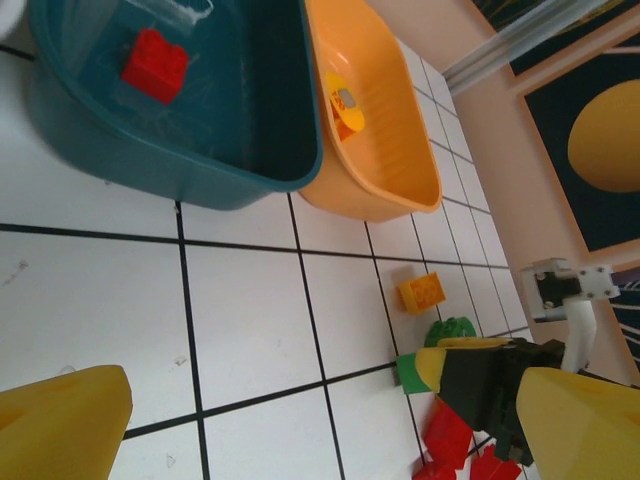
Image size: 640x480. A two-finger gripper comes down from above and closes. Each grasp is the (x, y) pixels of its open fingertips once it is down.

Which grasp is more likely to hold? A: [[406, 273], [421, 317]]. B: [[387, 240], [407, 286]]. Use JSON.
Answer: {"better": "A", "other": "finger_hits_object"}

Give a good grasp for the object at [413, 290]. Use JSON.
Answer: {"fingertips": [[405, 270], [423, 319]]}

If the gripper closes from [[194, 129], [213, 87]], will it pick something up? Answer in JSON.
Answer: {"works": false, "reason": "misses"}

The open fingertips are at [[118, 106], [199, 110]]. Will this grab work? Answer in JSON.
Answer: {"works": false, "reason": "slips"}

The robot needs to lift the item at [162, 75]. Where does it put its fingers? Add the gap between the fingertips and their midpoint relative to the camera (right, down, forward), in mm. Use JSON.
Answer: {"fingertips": [[108, 47], [187, 95]], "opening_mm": 54, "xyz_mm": [-110, -111, 258]}

